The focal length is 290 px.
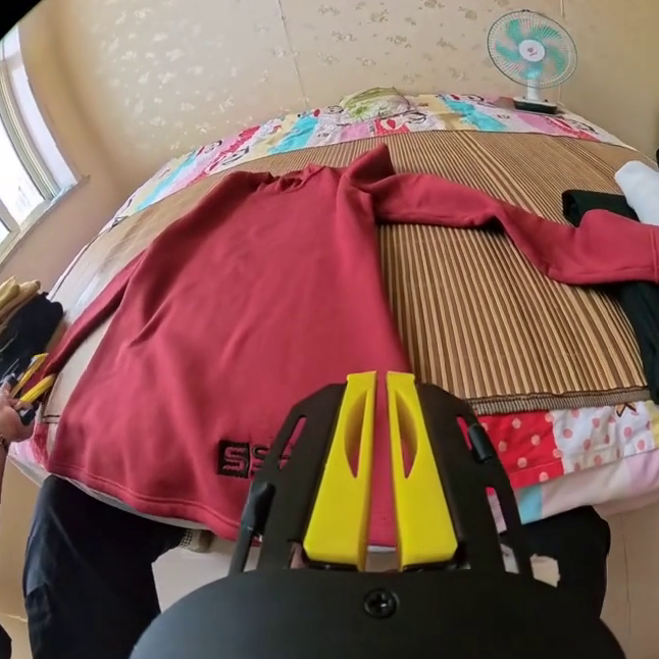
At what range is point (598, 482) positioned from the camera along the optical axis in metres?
0.16

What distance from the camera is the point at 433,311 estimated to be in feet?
0.99

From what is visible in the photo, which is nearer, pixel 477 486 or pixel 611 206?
pixel 477 486

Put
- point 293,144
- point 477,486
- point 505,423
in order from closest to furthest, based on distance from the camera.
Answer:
point 477,486 < point 505,423 < point 293,144

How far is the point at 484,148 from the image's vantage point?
2.039ft

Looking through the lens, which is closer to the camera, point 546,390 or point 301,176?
point 546,390

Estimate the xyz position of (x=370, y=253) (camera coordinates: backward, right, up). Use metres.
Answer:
(-0.354, 0.049, 0.096)

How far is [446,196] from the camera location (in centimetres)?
41.5

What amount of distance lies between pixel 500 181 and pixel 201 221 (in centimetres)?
60.8

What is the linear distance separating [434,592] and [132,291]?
1.897ft

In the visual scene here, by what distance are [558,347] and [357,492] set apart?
28.2 centimetres

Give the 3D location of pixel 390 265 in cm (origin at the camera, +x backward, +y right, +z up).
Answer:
(-37.1, 7.7, 8.5)

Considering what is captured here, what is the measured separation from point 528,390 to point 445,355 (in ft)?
0.28

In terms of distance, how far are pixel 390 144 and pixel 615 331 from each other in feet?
2.48

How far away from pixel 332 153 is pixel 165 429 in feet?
2.70

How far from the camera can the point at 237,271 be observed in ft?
1.40

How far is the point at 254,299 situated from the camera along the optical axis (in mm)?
372

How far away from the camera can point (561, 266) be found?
0.948ft

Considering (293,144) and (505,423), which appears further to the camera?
(293,144)

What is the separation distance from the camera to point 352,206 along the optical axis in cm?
41.9

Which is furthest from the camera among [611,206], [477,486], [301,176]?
[301,176]

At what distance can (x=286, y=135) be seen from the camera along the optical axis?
1.14 m

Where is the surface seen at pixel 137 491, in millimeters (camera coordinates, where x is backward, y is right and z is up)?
(-236, -209, -153)
